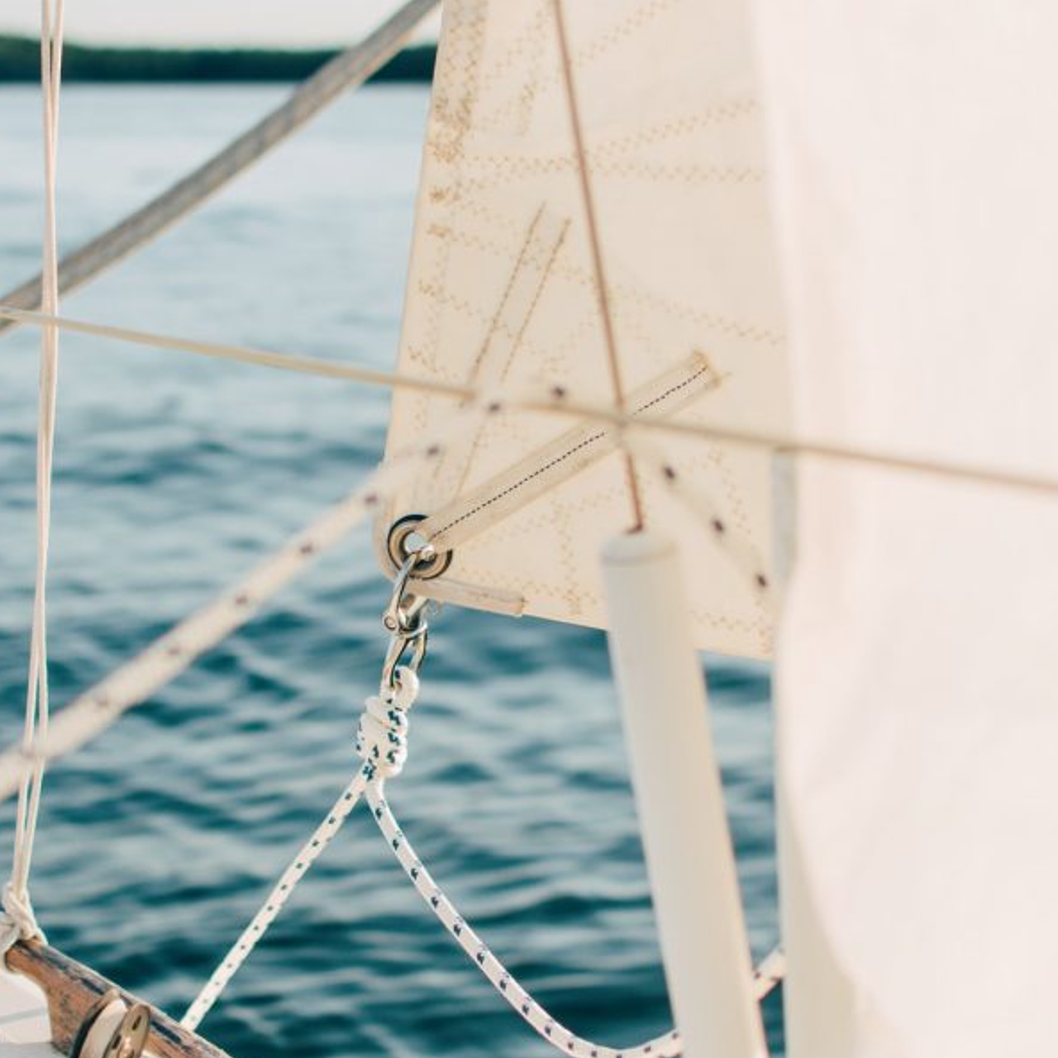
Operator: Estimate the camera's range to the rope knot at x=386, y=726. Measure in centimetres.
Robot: Roughly 229.2 centimetres
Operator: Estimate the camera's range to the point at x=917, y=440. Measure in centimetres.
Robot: Roughly 163.0 centimetres
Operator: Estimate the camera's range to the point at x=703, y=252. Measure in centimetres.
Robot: Roughly 200.9 centimetres
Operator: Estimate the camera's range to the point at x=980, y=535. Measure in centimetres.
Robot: Roughly 162.7 centimetres
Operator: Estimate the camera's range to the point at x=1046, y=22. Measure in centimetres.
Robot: Roughly 167.7 centimetres
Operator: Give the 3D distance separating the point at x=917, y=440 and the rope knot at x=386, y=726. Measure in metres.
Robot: Roughly 0.743 metres
